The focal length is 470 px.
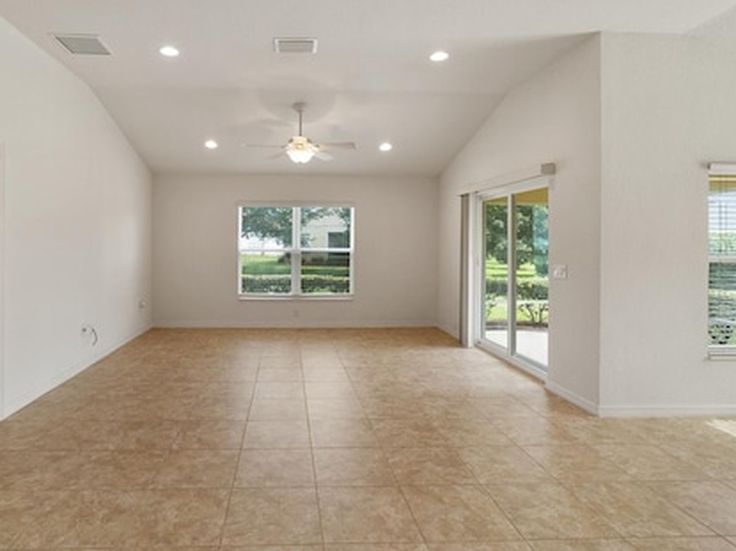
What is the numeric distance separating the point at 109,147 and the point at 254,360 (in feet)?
10.6

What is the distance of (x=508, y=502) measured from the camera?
2.78 m

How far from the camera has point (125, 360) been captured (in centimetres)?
539

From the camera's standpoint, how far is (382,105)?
571 centimetres

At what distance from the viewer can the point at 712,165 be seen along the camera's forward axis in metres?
4.19

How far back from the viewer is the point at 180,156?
6812 mm

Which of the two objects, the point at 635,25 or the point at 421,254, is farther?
the point at 421,254

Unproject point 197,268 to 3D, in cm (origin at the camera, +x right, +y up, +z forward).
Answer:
(-294, 13, 766)

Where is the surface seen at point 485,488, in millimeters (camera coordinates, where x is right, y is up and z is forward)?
(641, -1217, 2919)

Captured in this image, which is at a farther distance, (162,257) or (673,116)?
(162,257)

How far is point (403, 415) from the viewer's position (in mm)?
4054

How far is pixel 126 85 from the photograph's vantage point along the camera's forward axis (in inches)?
186

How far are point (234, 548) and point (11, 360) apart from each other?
2.78 metres

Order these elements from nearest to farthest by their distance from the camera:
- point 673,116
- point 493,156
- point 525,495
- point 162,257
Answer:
point 525,495 < point 673,116 < point 493,156 < point 162,257

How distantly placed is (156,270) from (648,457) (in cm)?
687

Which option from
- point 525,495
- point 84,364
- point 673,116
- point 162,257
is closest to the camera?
point 525,495

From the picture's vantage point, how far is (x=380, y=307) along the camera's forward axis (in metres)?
8.30

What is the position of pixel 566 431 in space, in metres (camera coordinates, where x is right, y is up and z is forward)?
(1.45, -1.16, 3.87)

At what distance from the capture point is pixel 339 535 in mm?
2345

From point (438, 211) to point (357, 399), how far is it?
460 centimetres

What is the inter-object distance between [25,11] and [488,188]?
513cm

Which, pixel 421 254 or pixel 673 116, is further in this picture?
pixel 421 254

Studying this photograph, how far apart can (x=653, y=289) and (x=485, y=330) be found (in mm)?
2782
